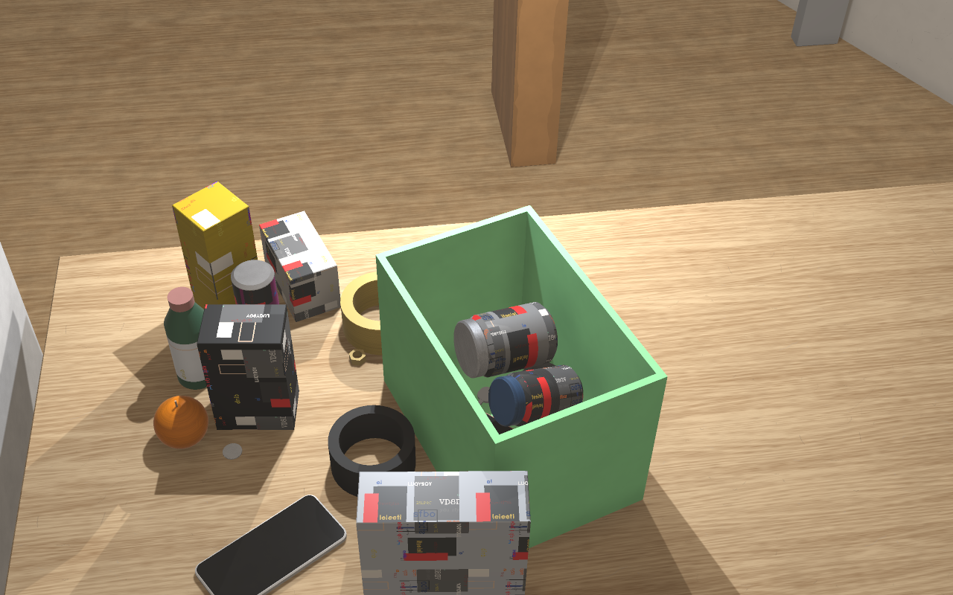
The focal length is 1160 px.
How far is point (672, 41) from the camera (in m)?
3.547
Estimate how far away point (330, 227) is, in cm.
292.8
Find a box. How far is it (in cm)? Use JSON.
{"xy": [214, 242], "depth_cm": 139.6}
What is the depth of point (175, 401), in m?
1.359
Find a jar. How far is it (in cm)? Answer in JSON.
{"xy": [505, 340], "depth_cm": 131.3}
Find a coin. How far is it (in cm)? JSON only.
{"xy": [232, 451], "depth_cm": 139.3}
